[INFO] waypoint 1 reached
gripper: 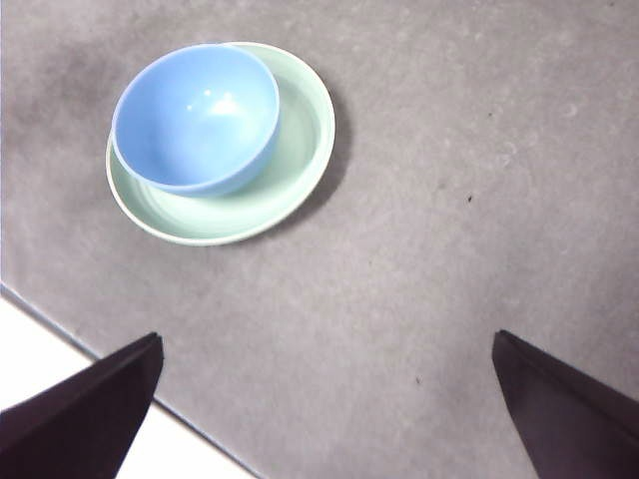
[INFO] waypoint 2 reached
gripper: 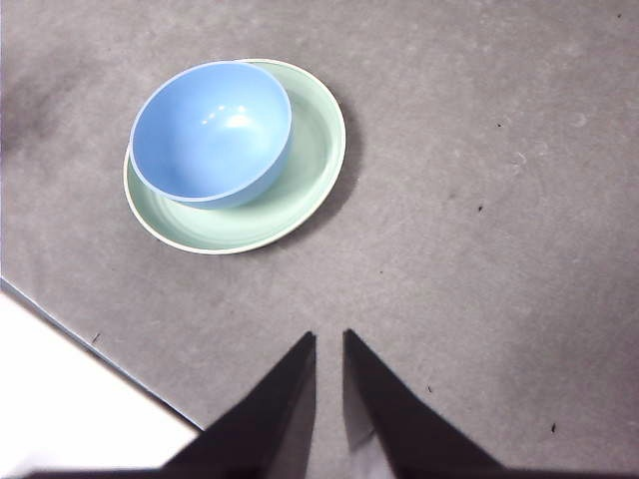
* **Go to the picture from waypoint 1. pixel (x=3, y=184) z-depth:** 0.427 m
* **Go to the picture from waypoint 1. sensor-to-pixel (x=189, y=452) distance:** 0.321 m
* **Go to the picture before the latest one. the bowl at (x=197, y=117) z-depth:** 0.402 m
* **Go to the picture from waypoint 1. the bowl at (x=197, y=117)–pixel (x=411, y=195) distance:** 0.202 m
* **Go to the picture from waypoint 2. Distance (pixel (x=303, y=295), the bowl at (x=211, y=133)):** 0.176 m
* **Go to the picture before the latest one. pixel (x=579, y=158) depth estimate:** 0.363 m
